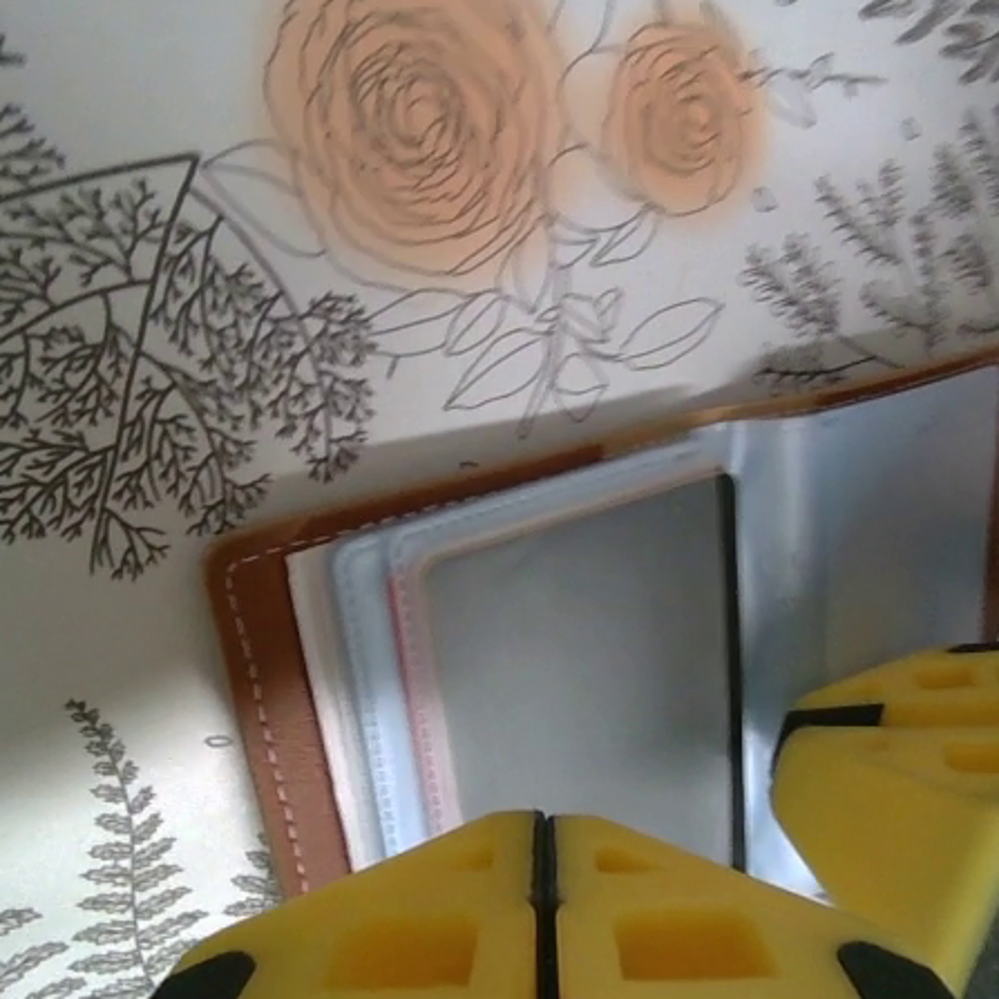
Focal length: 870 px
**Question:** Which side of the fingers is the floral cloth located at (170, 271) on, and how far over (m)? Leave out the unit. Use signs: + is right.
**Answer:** -0.042

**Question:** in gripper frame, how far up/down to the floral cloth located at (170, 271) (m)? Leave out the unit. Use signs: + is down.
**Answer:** -0.056

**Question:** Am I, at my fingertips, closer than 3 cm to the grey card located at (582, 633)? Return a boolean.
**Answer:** false

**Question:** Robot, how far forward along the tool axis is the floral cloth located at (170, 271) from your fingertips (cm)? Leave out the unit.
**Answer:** 3.1

